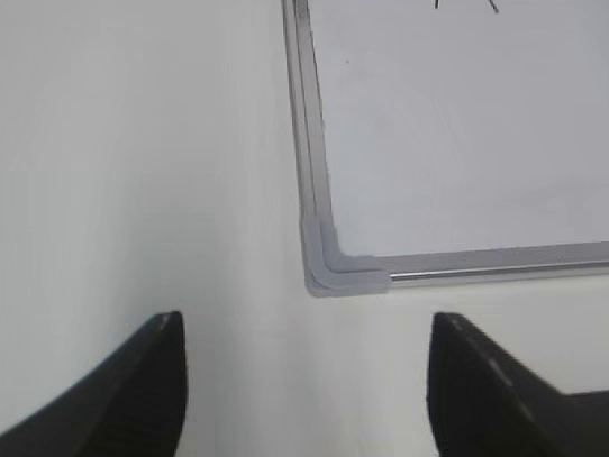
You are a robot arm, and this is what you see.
Query: How far from the camera would you say pixel x=266, y=364 is? Measure in centimetres. Tell me briefly.
Result: Estimated at 30.9 cm.
Query: How far from the camera would you say pixel x=194, y=316 is? Measure in centimetres. Tell me briefly.
Result: Estimated at 31.8 cm.
Query: How far from the camera would you say pixel x=517, y=100 is? Measure in centimetres. Tell me briefly.
Result: Estimated at 37.7 cm.
Query: How far from the camera would you say pixel x=274, y=9 is? Measure in centimetres. Tell me briefly.
Result: Estimated at 40.7 cm.
Query: How far from the camera would you say pixel x=83, y=189 is? Measure in centimetres. Tell me briefly.
Result: Estimated at 34.8 cm.
Query: How far from the camera would you say pixel x=556, y=453 is? Measure in centimetres. Tell me briefly.
Result: Estimated at 7.1 cm.
Query: From the camera, how far is pixel x=233, y=117? Measure in centimetres. Tell me briefly.
Result: Estimated at 37.1 cm.
